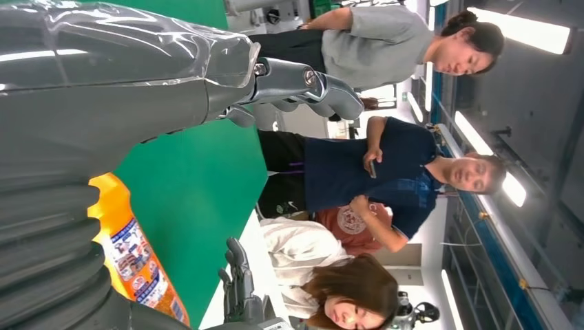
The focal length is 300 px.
### Estimate the true distance between the surface at [279, 49] and the surface at [489, 169]. Report lengths in m.
0.955 m

### Estimate the true distance between the surface at [392, 14] and the surface at [333, 72]. Report lengths in m.
0.282 m

### Estimate the true distance between the surface at [300, 56] and the surface at [424, 158]. Report lengths in m.
0.733 m

### Which is more close to camera, the surface at [300, 56] or the surface at [424, 158]?
the surface at [300, 56]

### What depth would a depth sensor at the camera report for the surface at [489, 169] (m)?
1.178 m

